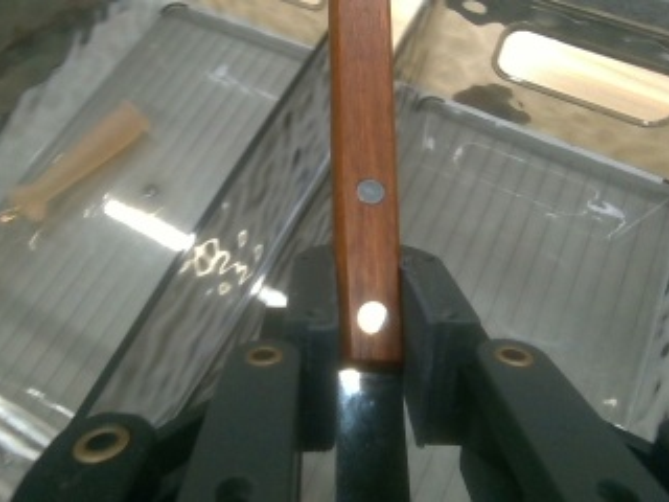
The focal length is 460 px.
Pixel (536,103) is farther from the camera than pixel (475,339) by 16.7 centimeters.
The z-distance from the camera to the knife at (362,189) is 8.5 centimeters.
Pixel (143,42) lies at roughly 28.7 centimeters from the camera.
Between pixel (191,191) and pixel (316,408), the one that comes first in depth is pixel (316,408).
The z-distance from the camera to pixel (473,32) is 22.3 centimeters.
distance from pixel (473,32) to the knife at (362,189) is roughly 17.9 centimeters
Measured from the camera, pixel (590,203) is 23.8 centimeters away.
